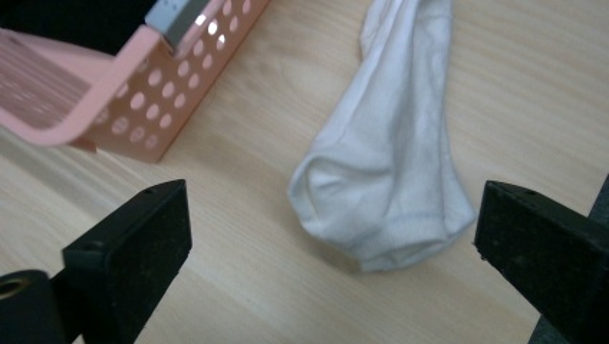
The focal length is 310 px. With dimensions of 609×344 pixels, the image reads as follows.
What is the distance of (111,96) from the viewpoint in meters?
0.126

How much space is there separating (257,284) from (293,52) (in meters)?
0.154

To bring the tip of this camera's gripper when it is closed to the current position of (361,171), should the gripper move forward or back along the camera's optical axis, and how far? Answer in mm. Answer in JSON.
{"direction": "forward", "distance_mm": 46}

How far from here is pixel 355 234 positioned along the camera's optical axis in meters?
0.161

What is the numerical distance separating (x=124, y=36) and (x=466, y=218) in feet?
0.806

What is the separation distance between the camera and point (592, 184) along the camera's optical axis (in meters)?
0.184

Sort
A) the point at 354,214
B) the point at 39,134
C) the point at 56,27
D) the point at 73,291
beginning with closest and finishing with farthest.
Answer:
1. the point at 73,291
2. the point at 39,134
3. the point at 354,214
4. the point at 56,27

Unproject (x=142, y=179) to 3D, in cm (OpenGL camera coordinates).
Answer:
(-10.6, -0.5, -20.4)

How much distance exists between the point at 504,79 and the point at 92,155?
0.277 metres

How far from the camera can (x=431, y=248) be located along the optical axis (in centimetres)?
17.4

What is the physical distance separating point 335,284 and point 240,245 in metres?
0.062

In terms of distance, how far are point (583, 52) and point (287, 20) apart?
195mm

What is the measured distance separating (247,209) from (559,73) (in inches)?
8.54

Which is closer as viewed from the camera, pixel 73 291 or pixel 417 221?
pixel 73 291

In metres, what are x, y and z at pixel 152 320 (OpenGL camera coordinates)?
(-0.091, -0.090, -0.187)

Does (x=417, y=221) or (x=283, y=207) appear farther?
(x=283, y=207)

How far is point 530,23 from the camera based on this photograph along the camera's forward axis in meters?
0.206

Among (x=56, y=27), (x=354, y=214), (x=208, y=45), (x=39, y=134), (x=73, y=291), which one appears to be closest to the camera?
(x=73, y=291)

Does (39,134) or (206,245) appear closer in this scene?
(39,134)

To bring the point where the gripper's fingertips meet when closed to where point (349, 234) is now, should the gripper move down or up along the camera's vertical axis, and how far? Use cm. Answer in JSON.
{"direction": "down", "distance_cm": 2.6}

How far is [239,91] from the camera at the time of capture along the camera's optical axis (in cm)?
21.1

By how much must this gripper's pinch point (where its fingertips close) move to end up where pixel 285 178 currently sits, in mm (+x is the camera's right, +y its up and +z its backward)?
(-21, 2, -85)

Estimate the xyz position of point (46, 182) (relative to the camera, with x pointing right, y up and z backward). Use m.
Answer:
(-0.173, -0.008, -0.209)

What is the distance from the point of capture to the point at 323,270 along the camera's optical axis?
18.6 cm

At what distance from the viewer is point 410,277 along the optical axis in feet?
0.597

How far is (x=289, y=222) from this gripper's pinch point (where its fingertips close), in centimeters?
8.6

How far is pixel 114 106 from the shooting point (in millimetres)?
143
